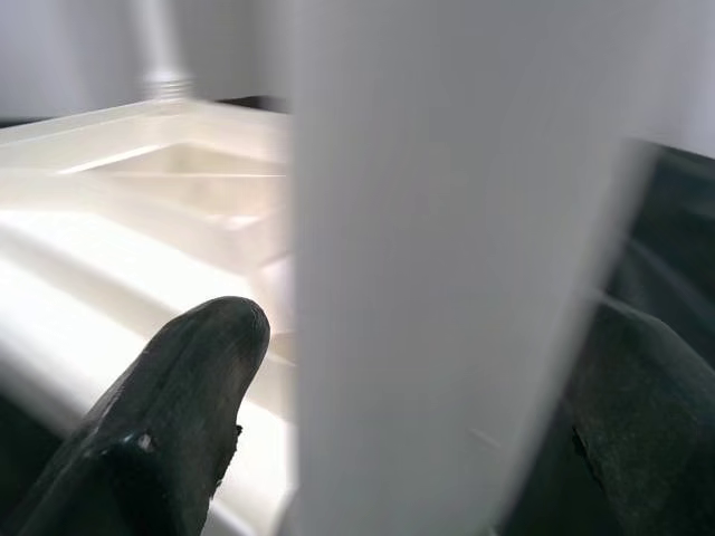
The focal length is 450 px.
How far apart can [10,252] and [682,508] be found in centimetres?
31.3

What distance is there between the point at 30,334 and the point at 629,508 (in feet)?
0.719

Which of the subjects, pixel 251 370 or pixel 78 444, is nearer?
pixel 78 444

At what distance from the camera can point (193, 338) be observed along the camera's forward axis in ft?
0.236

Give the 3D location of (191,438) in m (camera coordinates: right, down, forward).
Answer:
(-0.024, 0.025, 0.064)

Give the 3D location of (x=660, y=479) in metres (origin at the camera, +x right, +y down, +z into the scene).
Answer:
(0.044, 0.031, 0.064)

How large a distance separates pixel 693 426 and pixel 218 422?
69 millimetres

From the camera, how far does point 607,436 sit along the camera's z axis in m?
0.074

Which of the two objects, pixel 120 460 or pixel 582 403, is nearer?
pixel 120 460

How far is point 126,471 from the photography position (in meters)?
0.056

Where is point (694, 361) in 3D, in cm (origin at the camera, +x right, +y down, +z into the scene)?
(5.1, 1.5, 6.8)

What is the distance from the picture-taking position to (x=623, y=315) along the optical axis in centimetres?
7.6

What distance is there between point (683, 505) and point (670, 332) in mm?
27

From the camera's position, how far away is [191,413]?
0.211 ft

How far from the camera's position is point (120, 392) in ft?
0.201

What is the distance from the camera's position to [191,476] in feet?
0.209

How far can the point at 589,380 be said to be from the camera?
0.258 feet

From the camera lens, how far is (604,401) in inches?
2.93

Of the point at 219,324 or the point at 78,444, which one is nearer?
the point at 78,444
